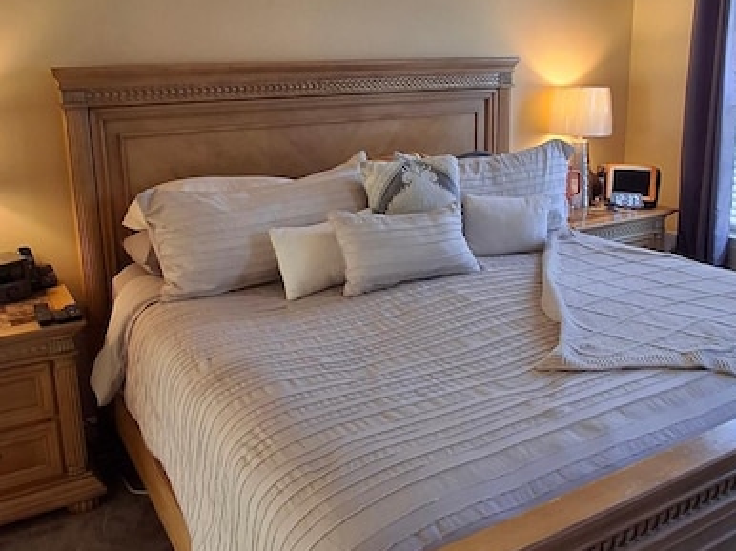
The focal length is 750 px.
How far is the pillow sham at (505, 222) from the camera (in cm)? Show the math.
Edges: (463, 226), (548, 226)
Actual size ≈ 31.7 cm
Apparent size = 548 - 463 = 85 px
Depth = focal length * actual size / apparent size = 750 * 31.7 / 85 = 279.7 cm
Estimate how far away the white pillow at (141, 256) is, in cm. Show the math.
Edges: (138, 230), (155, 275)
Actual size ≈ 16.9 cm
Apparent size = sqrt((155 - 138)^2 + (275 - 230)^2) = 48 px
Depth = focal length * actual size / apparent size = 750 * 16.9 / 48 = 264.1 cm
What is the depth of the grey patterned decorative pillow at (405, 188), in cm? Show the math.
Edges: (363, 187), (459, 177)
Actual size ≈ 34.4 cm
Apparent size = sqrt((459 - 363)^2 + (187 - 177)^2) = 97 px
Depth = focal length * actual size / apparent size = 750 * 34.4 / 97 = 266.0 cm
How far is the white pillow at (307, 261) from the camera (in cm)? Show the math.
Edges: (287, 227), (306, 297)
Actual size ≈ 23.7 cm
Apparent size = sqrt((306 - 287)^2 + (297 - 227)^2) = 73 px
Depth = focal length * actual size / apparent size = 750 * 23.7 / 73 = 243.5 cm
